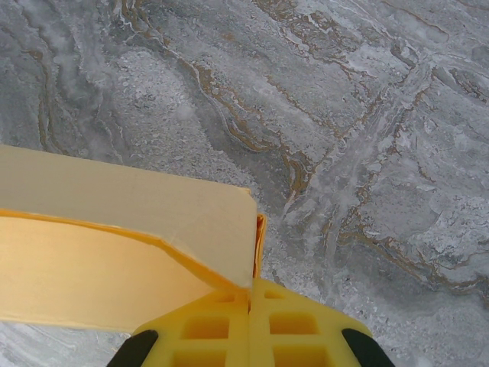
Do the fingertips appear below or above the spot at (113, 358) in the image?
above
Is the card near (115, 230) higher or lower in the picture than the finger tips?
higher
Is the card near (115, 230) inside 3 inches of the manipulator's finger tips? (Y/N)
Y
